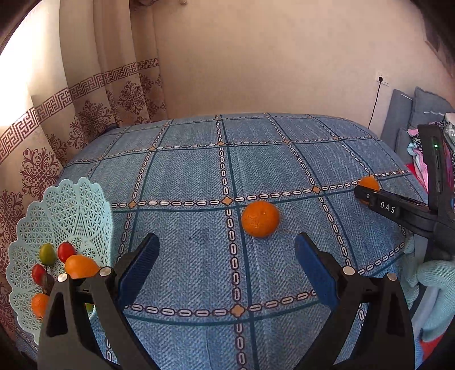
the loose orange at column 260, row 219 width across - 3.9 centimetres
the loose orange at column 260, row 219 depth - 16.6 centimetres
